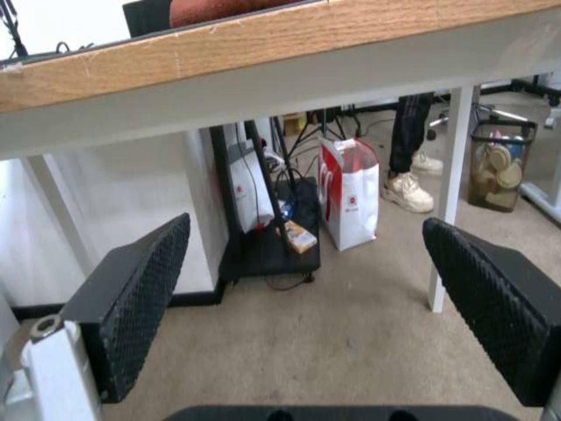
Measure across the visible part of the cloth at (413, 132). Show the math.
Actual span ≈ 15.7 cm
Endpoints: (393, 128), (424, 135)
Span in the image = √((424 − 393)² + (135 − 128)²) = 32 px
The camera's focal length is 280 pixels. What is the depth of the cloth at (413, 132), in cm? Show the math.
Depth = focal length × actual span / span in the image = 280 × 15.7 / 32 = 137.4 cm
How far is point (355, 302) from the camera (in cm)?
106.0
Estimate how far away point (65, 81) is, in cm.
20.8
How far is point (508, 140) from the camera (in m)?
1.26
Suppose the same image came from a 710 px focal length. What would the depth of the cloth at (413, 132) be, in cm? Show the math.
Depth = focal length × actual span / span in the image = 710 × 15.7 / 32 = 348.3 cm
